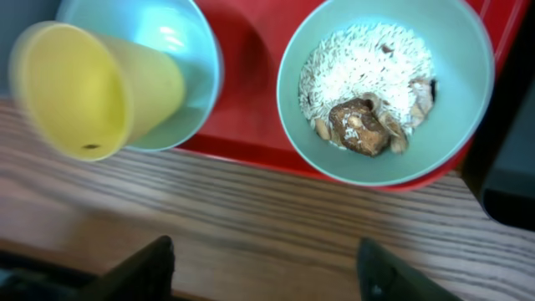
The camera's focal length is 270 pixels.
Query: If a hook dragged the cup horizontally until it lined up with the picture's centre, would it move left or right?
Options: right | left
Result: right
Query: Mirror this picture across its horizontal midline: is the cup now right or left of centre?
Options: right | left
Result: left
